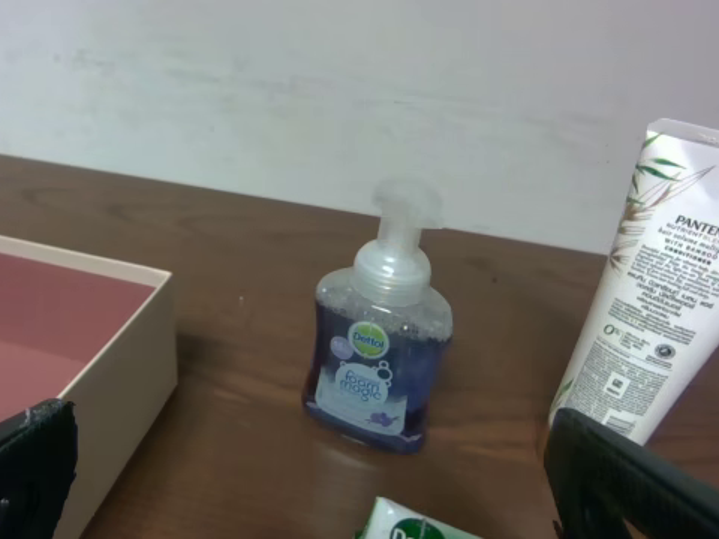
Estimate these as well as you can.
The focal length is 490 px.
**Under 20 cm from my fingertips to the bottle? Answer in JSON.**
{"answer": true}

**Under 10 cm from my fingertips to the tube at (697, 256)? Answer in JSON.**
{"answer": false}

